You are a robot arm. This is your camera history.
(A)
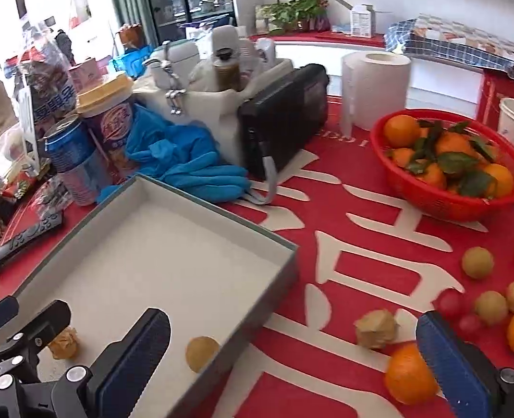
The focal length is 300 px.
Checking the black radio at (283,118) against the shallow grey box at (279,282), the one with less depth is the shallow grey box.
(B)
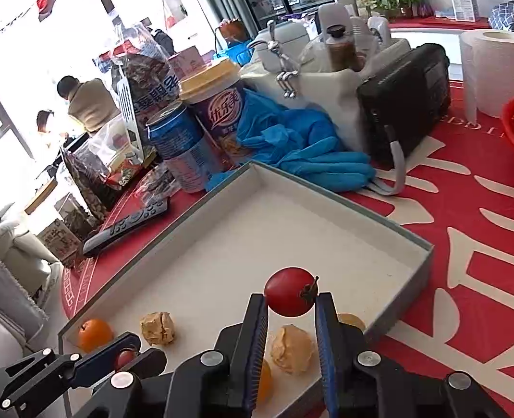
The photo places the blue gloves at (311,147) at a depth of 26.5 centimetres.
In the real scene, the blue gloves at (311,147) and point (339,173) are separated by 3.5 centimetres, point to point.
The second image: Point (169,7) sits 281.3 centimetres from the camera.
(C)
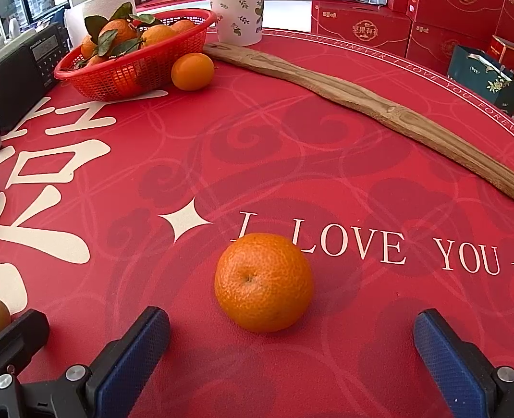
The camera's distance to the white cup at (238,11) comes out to 26.2 centimetres.
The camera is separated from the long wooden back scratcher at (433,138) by 16.4 centimetres.
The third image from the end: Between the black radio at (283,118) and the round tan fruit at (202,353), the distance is 22.9 centimetres.
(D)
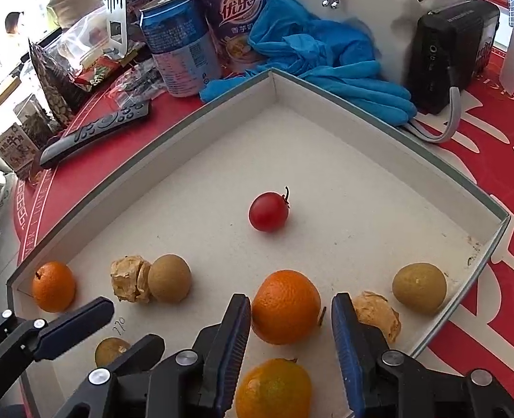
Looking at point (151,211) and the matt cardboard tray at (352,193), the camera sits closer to the matt cardboard tray at (352,193).
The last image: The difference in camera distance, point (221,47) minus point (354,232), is 11.8 centimetres.
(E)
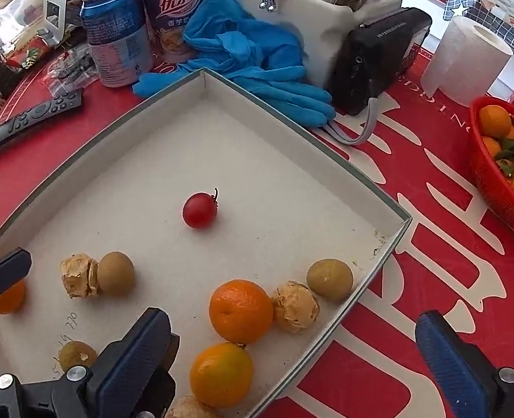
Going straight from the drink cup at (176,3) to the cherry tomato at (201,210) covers 20.6 centimetres.
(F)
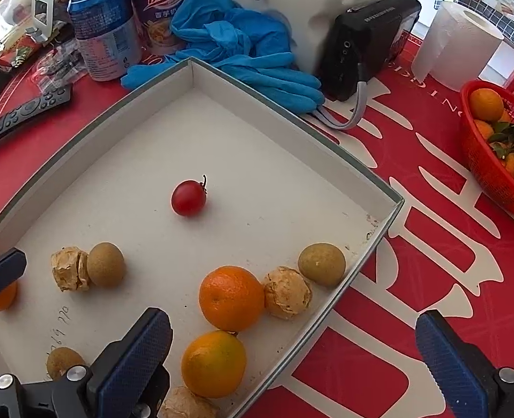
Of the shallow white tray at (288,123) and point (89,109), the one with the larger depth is point (89,109).
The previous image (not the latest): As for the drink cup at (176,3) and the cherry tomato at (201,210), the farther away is the drink cup.
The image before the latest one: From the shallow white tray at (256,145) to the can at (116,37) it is 17.3 centimetres.
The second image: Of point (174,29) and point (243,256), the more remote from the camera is point (174,29).
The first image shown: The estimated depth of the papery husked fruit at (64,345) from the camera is 17.5 centimetres.
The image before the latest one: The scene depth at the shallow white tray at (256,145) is 23.0 centimetres.
